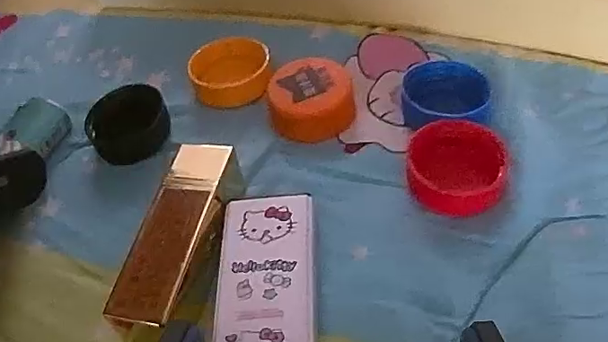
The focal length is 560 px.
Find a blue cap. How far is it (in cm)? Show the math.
Location: (438, 90)
Opposite edges: (400, 96), (490, 89)
Size in the image = sqrt((490 - 400)**2 + (96 - 89)**2) = 90 px
Actual size ~ 3.0 cm
Distance from the camera = focal length * actual size / size in the image = 560 * 3.0 / 90 = 18.7 cm
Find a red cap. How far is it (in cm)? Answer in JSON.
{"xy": [459, 162], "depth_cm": 16.5}
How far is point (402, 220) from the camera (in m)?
0.159
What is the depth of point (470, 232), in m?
0.154
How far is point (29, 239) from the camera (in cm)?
16.2
